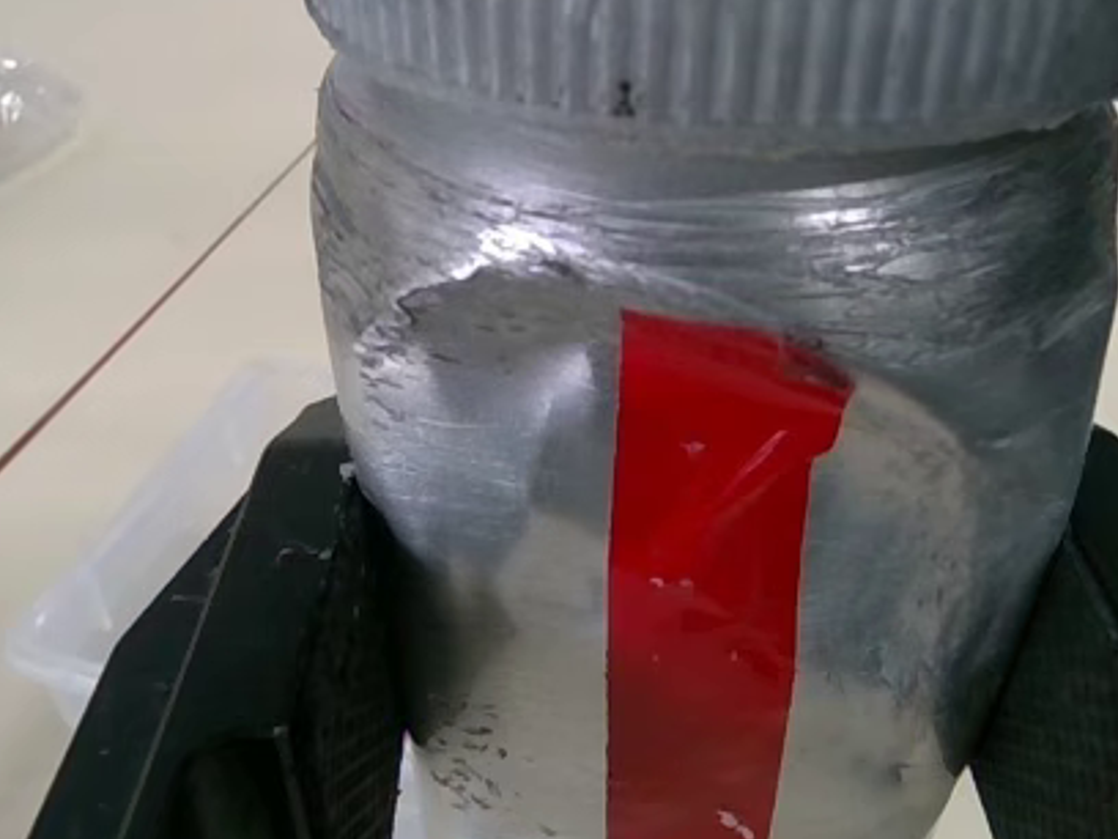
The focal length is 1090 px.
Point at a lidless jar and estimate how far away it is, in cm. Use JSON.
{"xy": [842, 368], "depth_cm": 5.7}
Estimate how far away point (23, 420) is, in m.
0.298
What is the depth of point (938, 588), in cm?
6.4
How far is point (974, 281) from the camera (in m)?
0.057
